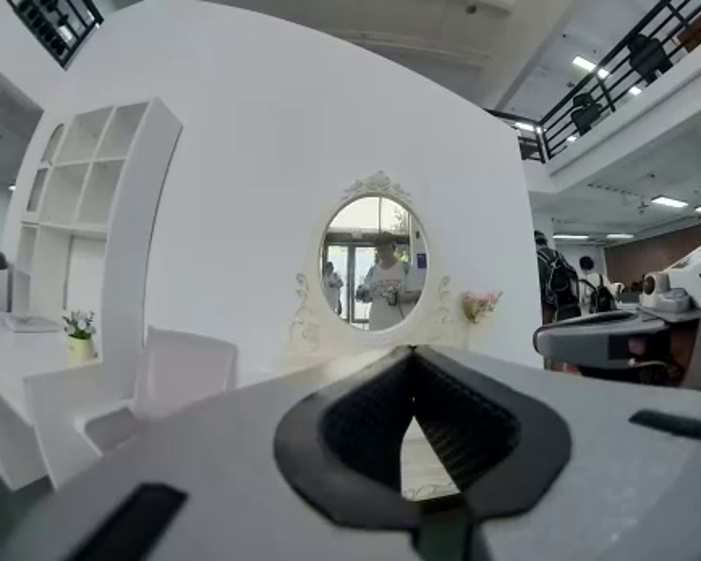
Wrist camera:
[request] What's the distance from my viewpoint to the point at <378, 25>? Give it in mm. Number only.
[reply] 3104
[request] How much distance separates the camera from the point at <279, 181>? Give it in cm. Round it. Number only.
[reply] 105
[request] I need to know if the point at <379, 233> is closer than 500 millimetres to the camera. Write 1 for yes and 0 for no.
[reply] 0
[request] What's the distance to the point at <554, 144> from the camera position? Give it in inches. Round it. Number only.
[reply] 113
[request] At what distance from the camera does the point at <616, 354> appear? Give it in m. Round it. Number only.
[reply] 0.11
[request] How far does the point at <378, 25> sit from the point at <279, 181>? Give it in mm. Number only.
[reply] 4865
